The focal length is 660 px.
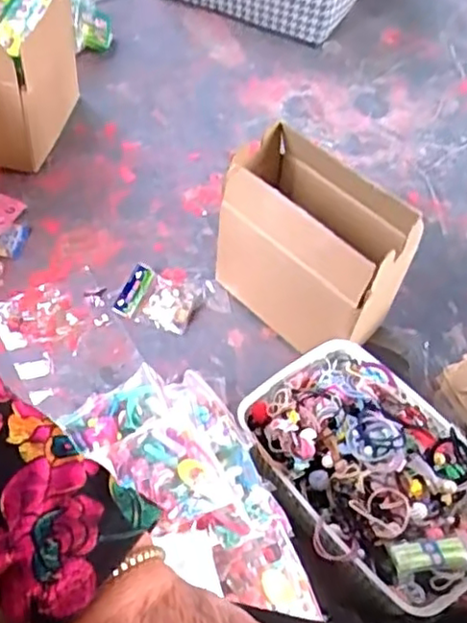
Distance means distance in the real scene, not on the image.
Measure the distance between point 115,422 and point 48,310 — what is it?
0.373m

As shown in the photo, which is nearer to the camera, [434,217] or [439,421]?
[439,421]

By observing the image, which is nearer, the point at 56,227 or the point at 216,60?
the point at 56,227

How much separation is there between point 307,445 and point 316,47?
35.76 inches

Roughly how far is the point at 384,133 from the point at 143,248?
1.647 feet

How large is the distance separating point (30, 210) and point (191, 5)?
60.0cm

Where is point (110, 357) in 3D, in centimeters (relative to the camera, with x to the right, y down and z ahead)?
(-16.9, 6.4, 89.4)

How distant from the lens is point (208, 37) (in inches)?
51.85

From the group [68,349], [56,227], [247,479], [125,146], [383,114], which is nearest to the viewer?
[247,479]

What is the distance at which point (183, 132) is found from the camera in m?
1.152

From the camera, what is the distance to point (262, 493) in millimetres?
651

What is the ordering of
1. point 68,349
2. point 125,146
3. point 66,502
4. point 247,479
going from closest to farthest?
point 66,502 < point 247,479 < point 68,349 < point 125,146

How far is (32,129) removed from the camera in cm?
103.4

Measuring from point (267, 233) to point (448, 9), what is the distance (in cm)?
91.0

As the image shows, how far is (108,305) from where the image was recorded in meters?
0.940

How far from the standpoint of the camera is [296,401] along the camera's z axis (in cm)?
75.5

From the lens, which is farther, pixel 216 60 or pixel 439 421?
pixel 216 60

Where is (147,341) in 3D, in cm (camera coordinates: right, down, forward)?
(-12.1, 4.2, 91.6)

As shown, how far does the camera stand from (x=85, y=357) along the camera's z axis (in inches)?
35.20

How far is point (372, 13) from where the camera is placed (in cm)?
140.9

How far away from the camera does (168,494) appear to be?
0.552 meters

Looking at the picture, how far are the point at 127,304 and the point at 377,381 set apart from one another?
365 mm

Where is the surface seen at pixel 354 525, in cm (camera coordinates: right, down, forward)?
(12.6, 22.7, 69.9)
